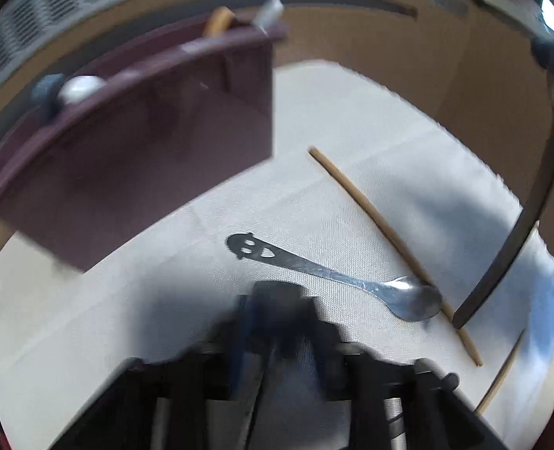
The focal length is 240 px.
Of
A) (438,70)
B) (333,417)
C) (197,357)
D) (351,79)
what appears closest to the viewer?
(197,357)

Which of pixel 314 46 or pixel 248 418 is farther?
pixel 314 46

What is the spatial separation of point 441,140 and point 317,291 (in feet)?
0.69

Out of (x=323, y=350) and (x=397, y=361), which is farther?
(x=397, y=361)

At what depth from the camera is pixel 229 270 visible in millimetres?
135

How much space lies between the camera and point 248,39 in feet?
0.27

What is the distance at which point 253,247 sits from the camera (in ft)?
0.47

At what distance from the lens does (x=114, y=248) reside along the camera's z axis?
14.1 centimetres

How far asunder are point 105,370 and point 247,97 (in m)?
0.19

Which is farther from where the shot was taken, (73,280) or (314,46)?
(314,46)

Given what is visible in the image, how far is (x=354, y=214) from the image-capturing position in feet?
0.50

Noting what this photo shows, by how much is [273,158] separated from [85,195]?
0.13m

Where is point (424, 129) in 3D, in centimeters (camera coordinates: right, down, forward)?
(15.6, -10.4, 20.6)

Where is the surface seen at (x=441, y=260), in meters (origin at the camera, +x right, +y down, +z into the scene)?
(0.113, 0.023, 0.136)

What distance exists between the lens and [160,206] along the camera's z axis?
144mm

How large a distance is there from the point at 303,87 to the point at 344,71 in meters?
0.09

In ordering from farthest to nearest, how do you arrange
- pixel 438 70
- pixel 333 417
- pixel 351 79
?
pixel 438 70 > pixel 351 79 > pixel 333 417

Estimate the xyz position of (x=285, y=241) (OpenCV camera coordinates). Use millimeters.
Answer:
(5, 10, 144)

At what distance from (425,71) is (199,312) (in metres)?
0.70

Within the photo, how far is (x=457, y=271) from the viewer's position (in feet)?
0.43

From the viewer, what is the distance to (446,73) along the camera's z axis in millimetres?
494

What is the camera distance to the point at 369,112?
0.705ft
